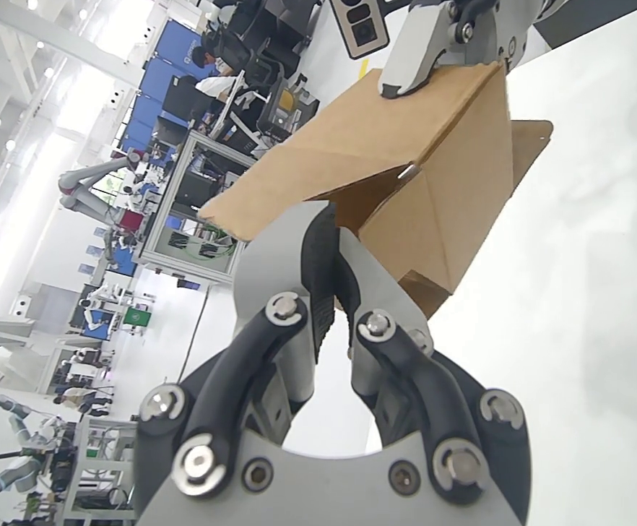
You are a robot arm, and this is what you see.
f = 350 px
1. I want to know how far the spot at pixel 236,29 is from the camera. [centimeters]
approx. 392.1cm
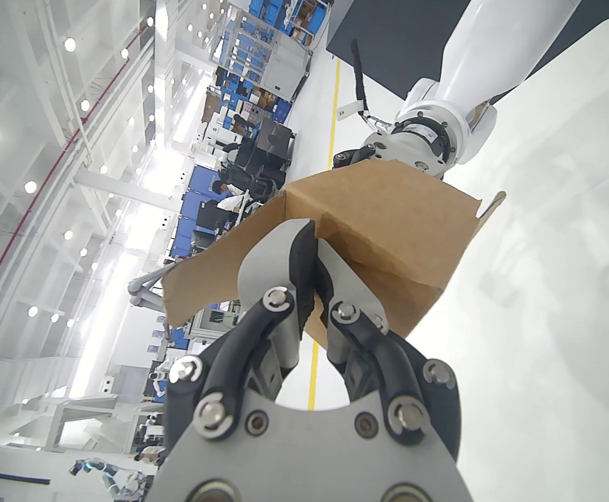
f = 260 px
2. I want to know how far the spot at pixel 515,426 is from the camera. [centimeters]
approx. 33.2cm
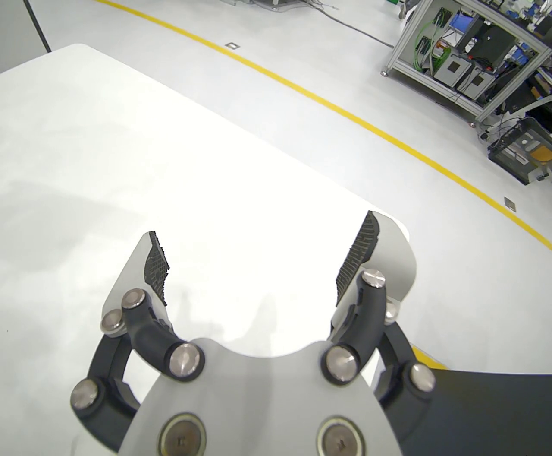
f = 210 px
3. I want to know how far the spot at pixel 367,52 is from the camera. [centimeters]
approx. 249.4cm
